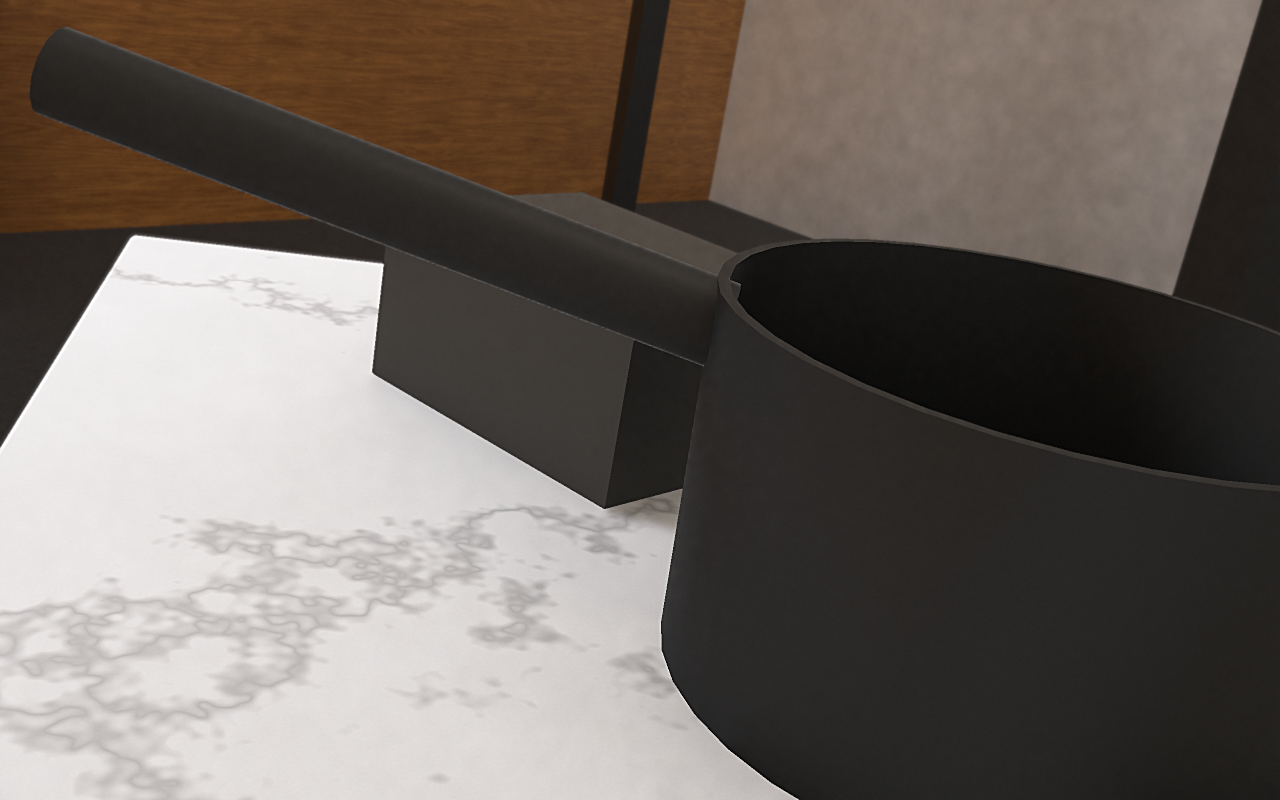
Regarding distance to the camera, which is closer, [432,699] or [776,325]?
[432,699]

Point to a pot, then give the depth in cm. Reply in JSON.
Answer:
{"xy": [857, 505], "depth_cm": 29.1}

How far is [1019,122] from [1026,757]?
10.550ft

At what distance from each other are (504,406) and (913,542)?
0.680ft

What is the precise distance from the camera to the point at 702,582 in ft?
1.10

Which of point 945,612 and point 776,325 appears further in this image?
point 776,325

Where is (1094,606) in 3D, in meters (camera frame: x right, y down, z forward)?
(0.087, 0.040, 0.276)

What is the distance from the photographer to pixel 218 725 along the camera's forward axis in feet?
1.00

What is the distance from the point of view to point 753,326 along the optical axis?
1.025ft

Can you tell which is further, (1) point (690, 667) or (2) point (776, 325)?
(2) point (776, 325)

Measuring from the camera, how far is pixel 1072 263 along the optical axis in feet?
10.74

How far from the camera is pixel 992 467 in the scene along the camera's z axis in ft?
0.90

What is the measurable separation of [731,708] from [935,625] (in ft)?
0.20

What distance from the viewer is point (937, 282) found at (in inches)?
16.67

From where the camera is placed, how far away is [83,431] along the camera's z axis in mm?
431

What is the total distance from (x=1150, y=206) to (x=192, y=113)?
3.06 metres

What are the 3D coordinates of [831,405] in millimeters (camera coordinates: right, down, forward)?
(39, 1, 291)

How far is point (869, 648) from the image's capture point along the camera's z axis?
0.970 feet
